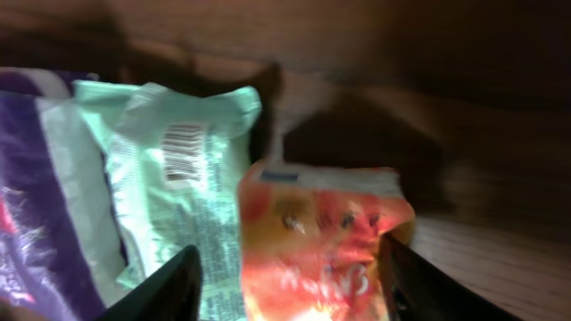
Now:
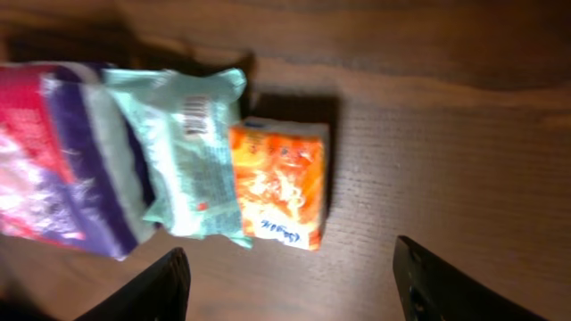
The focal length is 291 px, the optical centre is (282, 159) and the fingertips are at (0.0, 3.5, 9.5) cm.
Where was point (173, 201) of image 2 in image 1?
[146, 273]
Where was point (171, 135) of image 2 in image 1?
[146, 179]
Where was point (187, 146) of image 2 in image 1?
[169, 197]
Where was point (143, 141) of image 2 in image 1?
[110, 183]
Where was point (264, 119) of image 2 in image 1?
[293, 166]
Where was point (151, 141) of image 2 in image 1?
[116, 185]
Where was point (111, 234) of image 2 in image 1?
[65, 303]
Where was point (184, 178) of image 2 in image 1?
[162, 243]
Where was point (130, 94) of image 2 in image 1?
[98, 115]
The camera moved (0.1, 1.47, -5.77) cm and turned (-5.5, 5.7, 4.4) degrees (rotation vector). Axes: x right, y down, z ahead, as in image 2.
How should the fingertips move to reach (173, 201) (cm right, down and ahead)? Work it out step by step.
In image 1: (146, 273)
Lens distortion: small
Without the rotation = (146, 273) rotated by (5.5, -5.7, -4.4) degrees = (123, 258)
Shift in y = 258 - 201 = 57 px
Pixels from centre = 258 - 159 = 99 px
Depth = (focal length * move down - pixels from centre * move ahead) / shift = (291 * 1.47 - 99 * (-5.77)) / 57 = (427.77 - (-571.23)) / 57 = 999 / 57 = 17.5 cm
Right of the camera = (x - centre x) * depth / focal length = (173 - 282) * 17.5 / 291 = -6.6 cm
Down from the camera = (y - centre y) * depth / focal length = (201 - 159) * 17.5 / 291 = 2.5 cm
From the fingertips = (right, down, depth) - fingertips = (-6.6, 2.5, 17.5) - (0.0, 3.5, 9.5) = (-6.6, -1.0, 8.0) cm
Would closing now pinch that exact spot? no
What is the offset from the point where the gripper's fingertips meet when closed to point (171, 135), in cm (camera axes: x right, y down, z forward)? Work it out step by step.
In image 1: (146, 179)
Lens distortion: small
Without the rotation = (146, 179) rotated by (5.5, -5.7, -4.4) degrees = (110, 163)
Shift in x = 110 - 171 = -61 px
Pixels from centre = 110 - 282 = -172 px
Depth = (focal length * move right - pixels from centre * move ahead) / shift = (291 * 0.1 - (-172) * (-5.77)) / (-61) = (29.1 - 992.44) / (-61) = -963.34 / (-61) = 15.8 cm
Right of the camera = (x - centre x) * depth / focal length = (171 - 282) * 15.8 / 291 = -6.0 cm
Down from the camera = (y - centre y) * depth / focal length = (135 - 159) * 15.8 / 291 = -1.3 cm
From the fingertips = (right, down, depth) - fingertips = (-6.0, -1.3, 15.8) - (0.0, 3.5, 9.5) = (-6.0, -4.8, 6.3) cm
Would closing now pinch that exact spot? no
